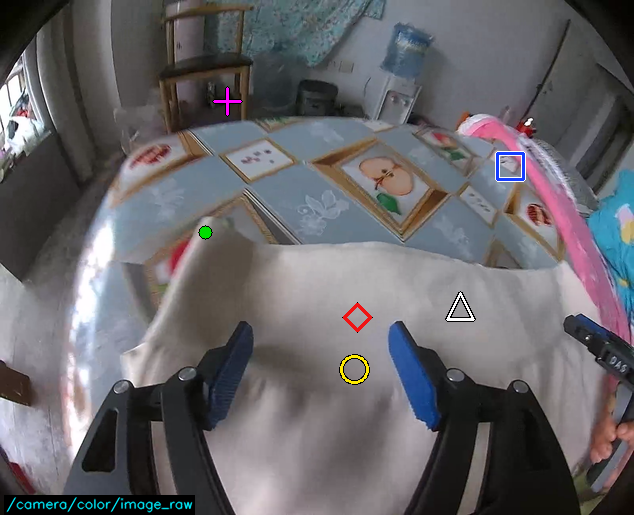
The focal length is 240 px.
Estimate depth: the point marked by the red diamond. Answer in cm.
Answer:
13.7cm
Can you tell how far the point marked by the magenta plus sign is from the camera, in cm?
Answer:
124.5cm
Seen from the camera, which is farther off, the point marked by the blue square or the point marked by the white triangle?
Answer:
The point marked by the blue square
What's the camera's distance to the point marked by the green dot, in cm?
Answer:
14.0cm
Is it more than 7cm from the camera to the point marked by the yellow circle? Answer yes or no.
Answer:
Yes
